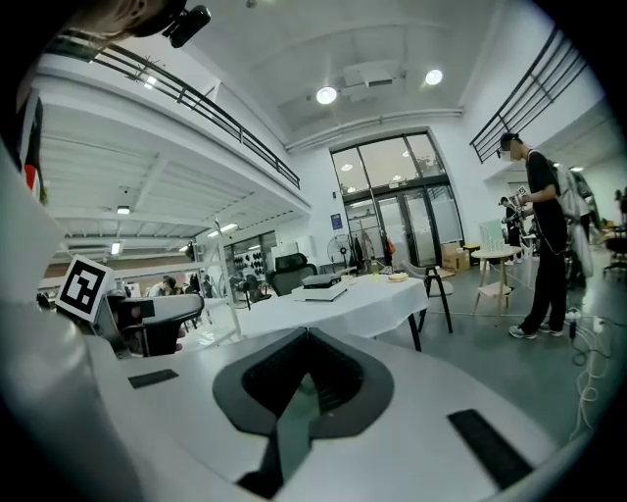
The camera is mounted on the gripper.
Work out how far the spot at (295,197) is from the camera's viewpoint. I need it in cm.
About 362.6 cm.

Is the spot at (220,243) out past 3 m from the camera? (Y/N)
N

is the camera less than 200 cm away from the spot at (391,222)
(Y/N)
N

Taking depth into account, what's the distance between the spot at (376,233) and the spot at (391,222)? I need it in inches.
23.2 in or so.

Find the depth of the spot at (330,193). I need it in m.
I'd estimate 4.334 m.

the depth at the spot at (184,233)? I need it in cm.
The depth is 159.0 cm.

